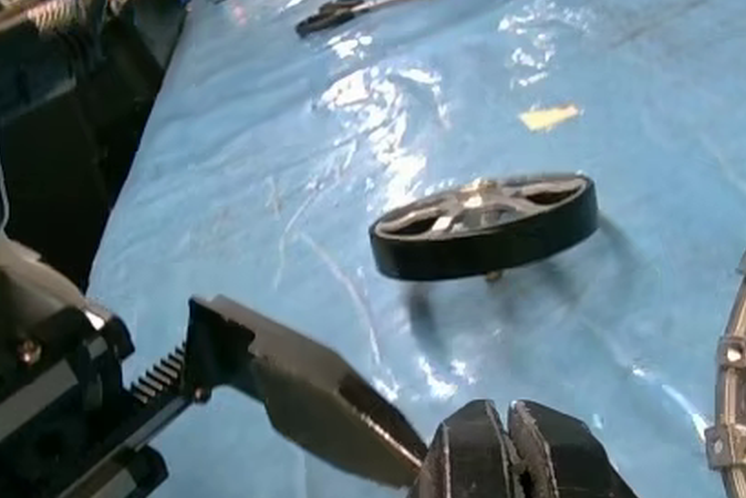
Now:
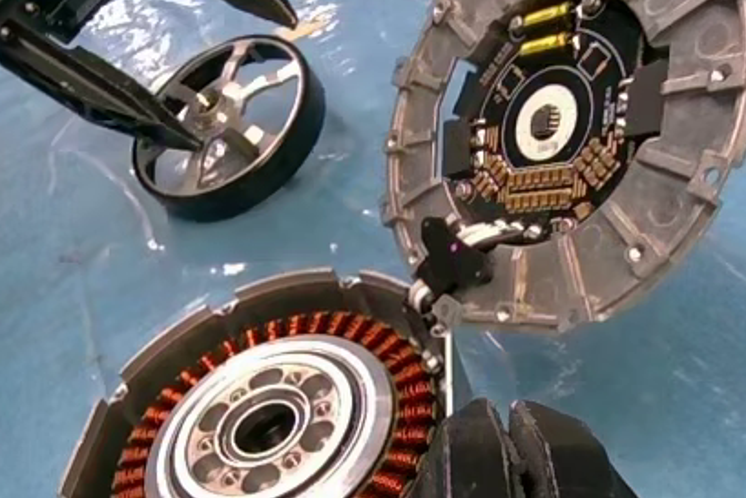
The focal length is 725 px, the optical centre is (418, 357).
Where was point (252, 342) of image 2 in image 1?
out of view
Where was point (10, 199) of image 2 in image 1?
[238, 291]
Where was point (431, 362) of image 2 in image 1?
out of view
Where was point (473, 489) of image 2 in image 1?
on the gripper
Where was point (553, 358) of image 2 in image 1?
out of view
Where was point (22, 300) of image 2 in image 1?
[240, 418]
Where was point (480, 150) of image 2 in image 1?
out of view
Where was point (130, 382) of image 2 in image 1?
out of view
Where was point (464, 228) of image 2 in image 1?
out of view
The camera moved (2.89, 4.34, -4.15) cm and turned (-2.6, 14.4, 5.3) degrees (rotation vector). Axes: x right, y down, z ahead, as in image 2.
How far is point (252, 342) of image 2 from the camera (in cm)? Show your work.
Same point in image 1: out of view, so can't triangulate
Estimated depth ~ 18.8 cm
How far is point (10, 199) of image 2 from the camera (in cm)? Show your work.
Same point in image 1: (238, 291)
Lens distortion: small
Without the rotation = (238, 291) rotated by (2.6, -14.4, -5.3) degrees = (18, 277)
Shift in y = 277 - 199 = 78 px
Pixels from centre = 277 - 357 = -80 px
Depth = (focal length * move down - pixels from centre * move ahead) / shift = (725 * 4.34 - (-80) * (-4.15)) / 78 = (3146.5 - 332) / 78 = 2814.5 / 78 = 36.1 cm
